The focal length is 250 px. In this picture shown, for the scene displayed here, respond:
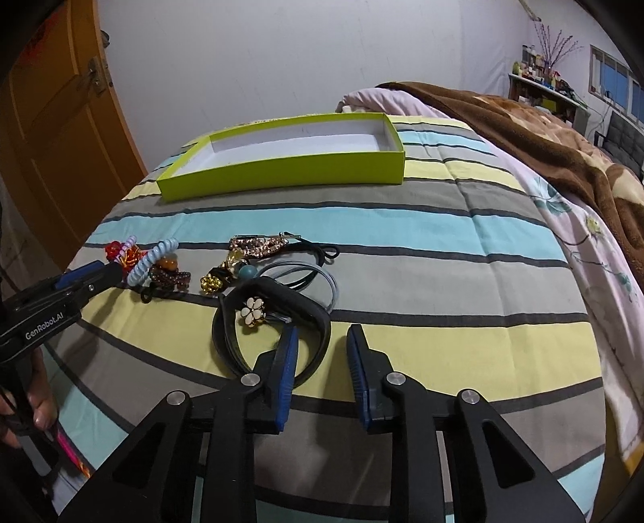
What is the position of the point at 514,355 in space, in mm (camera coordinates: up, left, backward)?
(-49, -112, -103)

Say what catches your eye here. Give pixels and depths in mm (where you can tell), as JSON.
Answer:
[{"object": "black band", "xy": [309, 309]}, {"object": "jewelled hair clip", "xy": [257, 246], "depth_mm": 172}, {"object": "brown blanket", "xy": [523, 121]}, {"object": "white flower charm", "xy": [252, 311], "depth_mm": 132}, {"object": "green box", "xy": [282, 176], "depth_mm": 225}, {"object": "grey hair tie", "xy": [325, 281]}]

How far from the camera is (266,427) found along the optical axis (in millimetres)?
63

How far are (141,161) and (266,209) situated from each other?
3.329 feet

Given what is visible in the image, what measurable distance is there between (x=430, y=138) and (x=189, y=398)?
0.38m

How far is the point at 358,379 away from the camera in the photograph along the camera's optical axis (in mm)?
81

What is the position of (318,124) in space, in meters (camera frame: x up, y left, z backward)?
(0.211, 0.003, -0.314)

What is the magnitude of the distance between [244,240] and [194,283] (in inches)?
1.97

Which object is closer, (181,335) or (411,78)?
(181,335)

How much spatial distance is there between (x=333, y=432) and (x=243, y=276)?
106 millimetres

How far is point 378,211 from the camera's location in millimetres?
195

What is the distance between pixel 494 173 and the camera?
220 mm

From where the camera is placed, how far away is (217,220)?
217mm

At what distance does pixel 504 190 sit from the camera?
0.646 feet

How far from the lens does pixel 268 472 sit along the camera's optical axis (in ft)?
0.28

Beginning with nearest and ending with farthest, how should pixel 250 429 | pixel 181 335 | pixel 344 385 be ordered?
pixel 250 429 → pixel 344 385 → pixel 181 335

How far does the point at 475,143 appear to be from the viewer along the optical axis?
28.2 cm

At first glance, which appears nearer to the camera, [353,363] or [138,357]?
[353,363]
